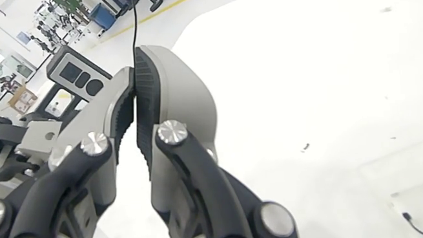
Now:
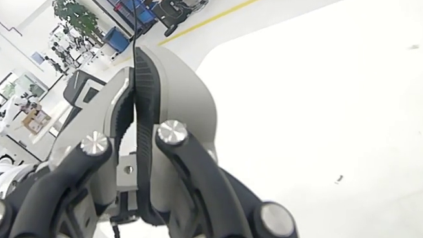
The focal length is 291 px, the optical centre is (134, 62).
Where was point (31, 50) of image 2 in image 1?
[17, 30]
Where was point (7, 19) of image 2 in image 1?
out of view
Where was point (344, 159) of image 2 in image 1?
[312, 127]
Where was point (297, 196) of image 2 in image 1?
[266, 166]
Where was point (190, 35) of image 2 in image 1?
[176, 9]
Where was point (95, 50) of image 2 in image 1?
[82, 28]
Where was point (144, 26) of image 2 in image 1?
[129, 2]
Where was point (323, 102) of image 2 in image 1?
[295, 71]
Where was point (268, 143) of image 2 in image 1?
[241, 114]
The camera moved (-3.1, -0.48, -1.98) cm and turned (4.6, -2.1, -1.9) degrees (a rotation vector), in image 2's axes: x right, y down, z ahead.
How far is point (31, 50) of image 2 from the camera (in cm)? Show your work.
In image 1: (17, 30)
Lens distortion: small
With the camera's turn undone = (17, 30) rotated by (-4.6, 2.1, 1.9) degrees = (31, 50)
Parallax in x = 31 - 31 = 0 px, too small to triangulate
Estimated depth ~ 623.1 cm
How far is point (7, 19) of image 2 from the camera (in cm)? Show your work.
In image 1: out of view, so can't triangulate
Estimated depth ~ 621.5 cm
